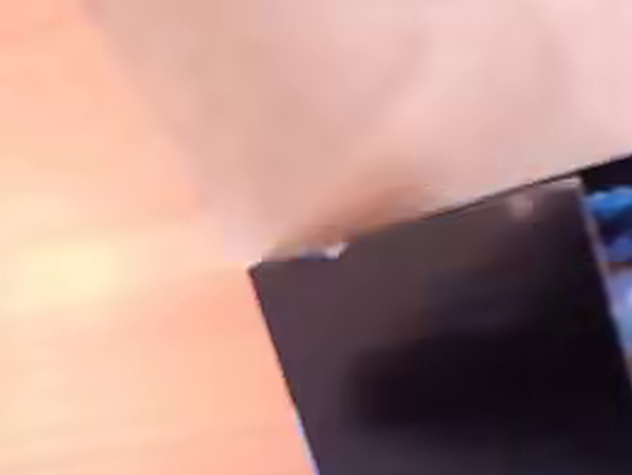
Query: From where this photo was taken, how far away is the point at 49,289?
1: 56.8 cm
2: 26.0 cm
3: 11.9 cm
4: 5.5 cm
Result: 2
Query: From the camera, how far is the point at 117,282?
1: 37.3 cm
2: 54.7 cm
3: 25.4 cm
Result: 3
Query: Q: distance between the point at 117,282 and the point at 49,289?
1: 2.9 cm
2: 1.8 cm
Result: 2
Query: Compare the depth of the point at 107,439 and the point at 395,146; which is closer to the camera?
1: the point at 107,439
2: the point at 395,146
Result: 2
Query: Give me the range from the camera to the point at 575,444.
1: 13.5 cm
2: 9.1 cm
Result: 1
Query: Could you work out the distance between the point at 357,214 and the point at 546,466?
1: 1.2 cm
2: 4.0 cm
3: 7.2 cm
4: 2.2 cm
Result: 2
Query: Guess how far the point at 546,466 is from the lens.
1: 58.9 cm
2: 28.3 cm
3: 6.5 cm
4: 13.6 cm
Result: 4
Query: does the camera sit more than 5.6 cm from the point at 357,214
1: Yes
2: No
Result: 1
